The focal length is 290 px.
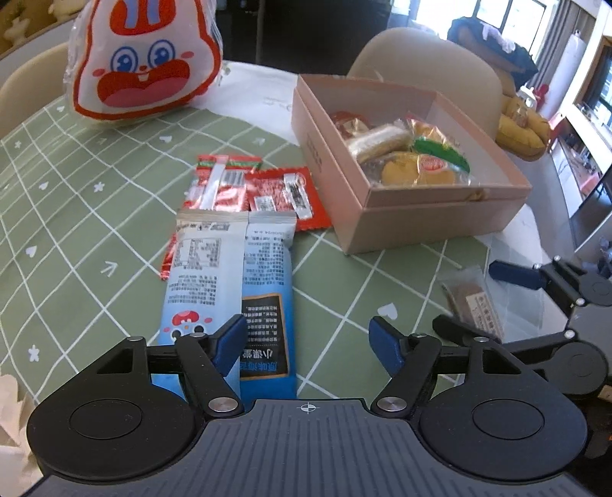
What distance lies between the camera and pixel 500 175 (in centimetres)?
25.4

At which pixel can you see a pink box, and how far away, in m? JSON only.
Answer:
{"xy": [451, 214], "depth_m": 0.211}

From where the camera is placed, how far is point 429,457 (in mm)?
42

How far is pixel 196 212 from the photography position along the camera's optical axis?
0.21 m

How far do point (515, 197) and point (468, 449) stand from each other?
0.27m

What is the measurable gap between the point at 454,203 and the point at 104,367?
0.765ft

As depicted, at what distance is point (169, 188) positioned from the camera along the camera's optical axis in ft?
0.79

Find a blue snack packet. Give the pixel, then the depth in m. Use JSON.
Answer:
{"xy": [230, 283], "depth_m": 0.174}

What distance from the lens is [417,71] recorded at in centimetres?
55.2

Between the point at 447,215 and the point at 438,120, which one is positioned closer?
the point at 447,215

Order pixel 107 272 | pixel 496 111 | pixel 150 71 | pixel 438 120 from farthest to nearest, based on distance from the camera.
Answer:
pixel 496 111, pixel 438 120, pixel 150 71, pixel 107 272

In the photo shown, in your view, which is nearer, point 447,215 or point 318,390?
point 318,390

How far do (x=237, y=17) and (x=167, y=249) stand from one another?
2223 millimetres

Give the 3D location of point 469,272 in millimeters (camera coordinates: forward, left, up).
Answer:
(227, -146, -17)

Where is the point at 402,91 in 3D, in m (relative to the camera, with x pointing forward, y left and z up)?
(0.310, -0.122, 0.205)

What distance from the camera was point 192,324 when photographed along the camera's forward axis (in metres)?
0.15

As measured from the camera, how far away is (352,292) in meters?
0.20

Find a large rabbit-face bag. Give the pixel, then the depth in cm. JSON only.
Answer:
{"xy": [145, 61], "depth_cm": 24.7}

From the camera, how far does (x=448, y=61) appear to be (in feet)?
1.66

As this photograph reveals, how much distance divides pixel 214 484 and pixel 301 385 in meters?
0.13
